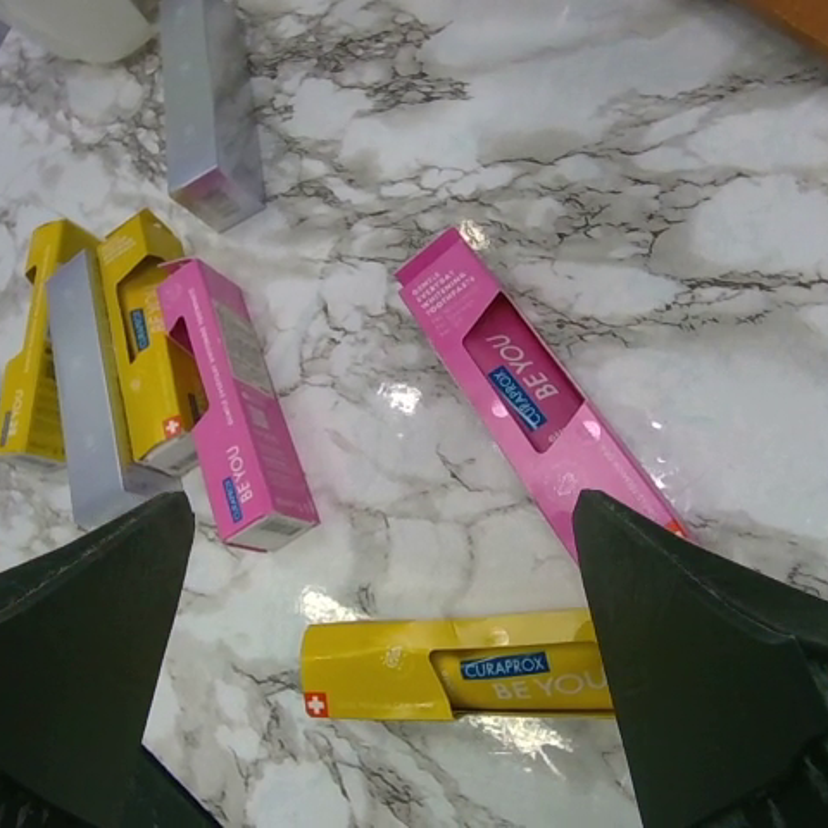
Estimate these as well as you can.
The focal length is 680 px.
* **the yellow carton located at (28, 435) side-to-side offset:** 0.22 m to the left
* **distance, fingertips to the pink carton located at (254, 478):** 0.17 m
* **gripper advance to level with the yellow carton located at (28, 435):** 0.17 m
